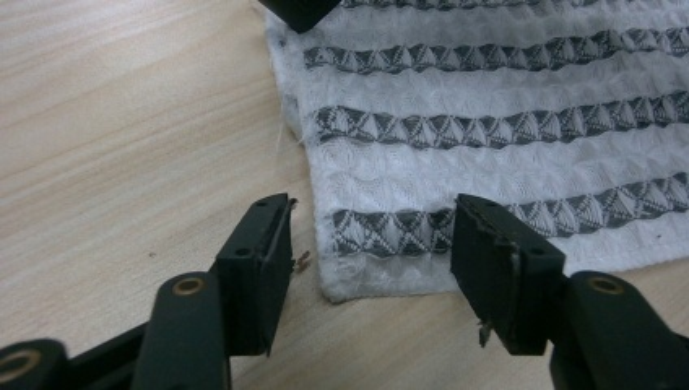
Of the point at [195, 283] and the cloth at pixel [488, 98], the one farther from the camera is the cloth at pixel [488, 98].
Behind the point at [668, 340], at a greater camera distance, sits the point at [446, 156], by 0.068m.
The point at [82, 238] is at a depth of 0.105m.
